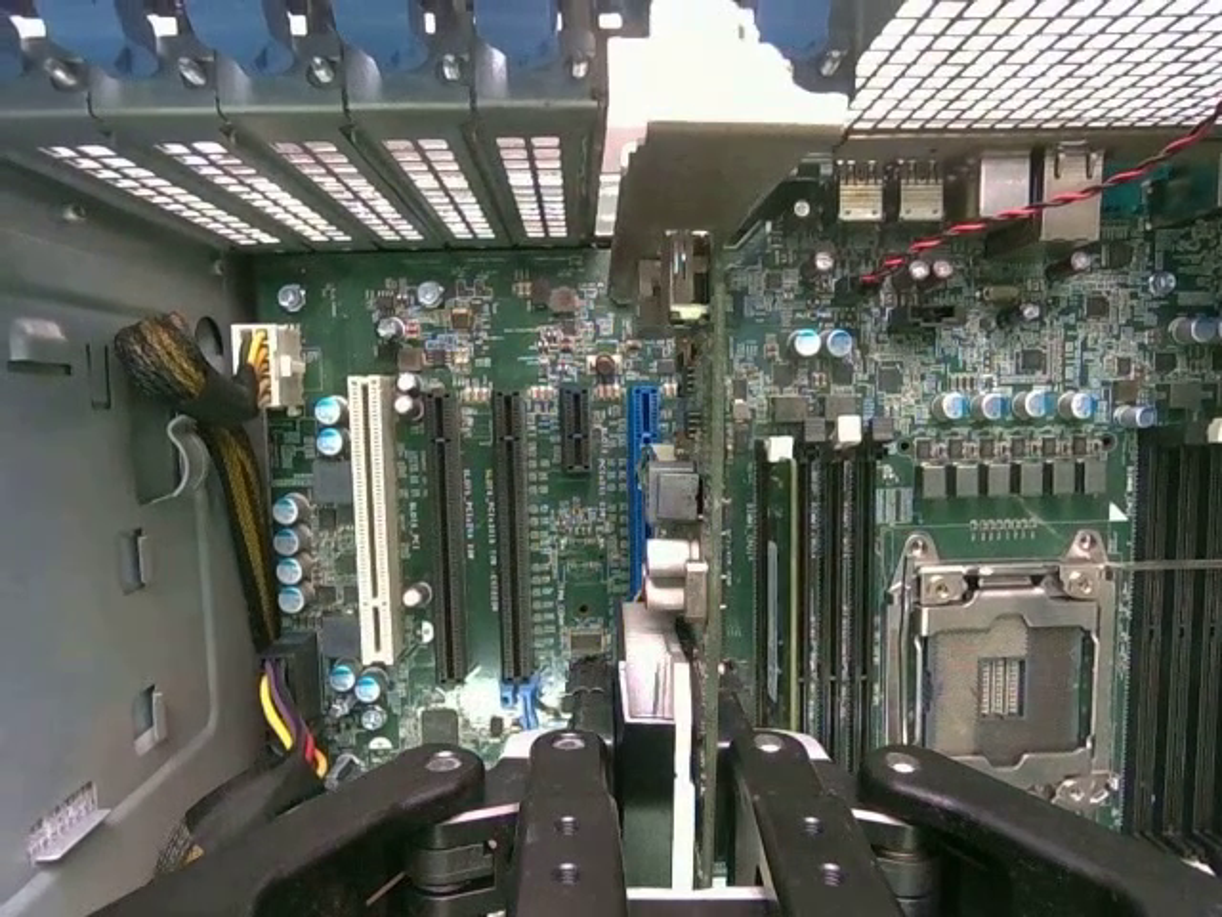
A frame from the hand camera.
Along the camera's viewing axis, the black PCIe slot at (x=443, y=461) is 22.9 centimetres out.
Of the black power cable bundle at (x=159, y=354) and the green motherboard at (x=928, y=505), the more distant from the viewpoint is the green motherboard.
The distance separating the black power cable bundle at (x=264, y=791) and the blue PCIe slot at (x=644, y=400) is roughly 14.4 centimetres.
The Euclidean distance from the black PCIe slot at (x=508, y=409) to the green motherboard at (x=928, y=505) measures 13.5 centimetres.
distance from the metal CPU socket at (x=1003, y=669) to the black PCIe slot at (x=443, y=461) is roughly 19.1 centimetres
